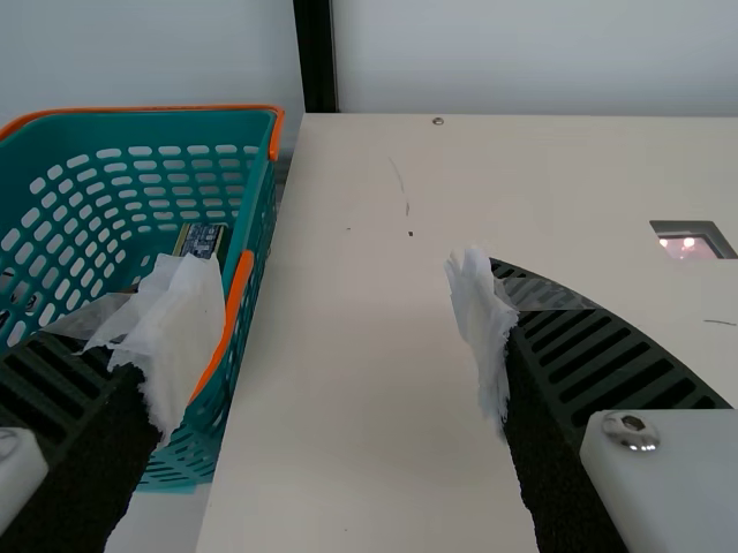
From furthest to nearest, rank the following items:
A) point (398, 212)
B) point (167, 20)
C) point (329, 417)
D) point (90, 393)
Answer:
1. point (167, 20)
2. point (398, 212)
3. point (329, 417)
4. point (90, 393)

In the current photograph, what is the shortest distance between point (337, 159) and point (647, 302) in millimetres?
335

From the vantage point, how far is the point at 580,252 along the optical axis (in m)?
0.407

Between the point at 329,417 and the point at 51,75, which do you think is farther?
the point at 51,75

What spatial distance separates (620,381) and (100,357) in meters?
0.098

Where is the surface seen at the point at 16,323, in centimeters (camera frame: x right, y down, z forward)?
(-33.0, 5.1, 41.7)

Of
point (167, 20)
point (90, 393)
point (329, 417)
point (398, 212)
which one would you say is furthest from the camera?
point (167, 20)

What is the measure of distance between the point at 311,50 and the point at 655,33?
41.7 centimetres

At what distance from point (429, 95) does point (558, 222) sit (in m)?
0.275

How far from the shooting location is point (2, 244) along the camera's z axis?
0.413m

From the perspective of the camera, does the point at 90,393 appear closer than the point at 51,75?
Yes

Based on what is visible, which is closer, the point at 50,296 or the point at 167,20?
the point at 50,296

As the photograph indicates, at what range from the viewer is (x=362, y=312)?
1.202 feet

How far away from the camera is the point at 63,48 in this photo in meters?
0.573

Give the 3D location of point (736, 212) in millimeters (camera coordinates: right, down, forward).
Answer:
(368, -57, 446)

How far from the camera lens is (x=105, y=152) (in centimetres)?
52.4

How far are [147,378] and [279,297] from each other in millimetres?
287

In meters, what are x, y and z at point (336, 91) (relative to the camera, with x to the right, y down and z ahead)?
(-0.042, -0.228, 0.574)

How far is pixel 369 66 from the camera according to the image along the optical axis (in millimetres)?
579

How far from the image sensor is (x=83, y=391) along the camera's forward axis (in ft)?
0.271

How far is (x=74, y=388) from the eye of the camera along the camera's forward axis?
81 millimetres

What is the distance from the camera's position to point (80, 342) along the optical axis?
0.091 m

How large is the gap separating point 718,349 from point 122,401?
1.329 ft
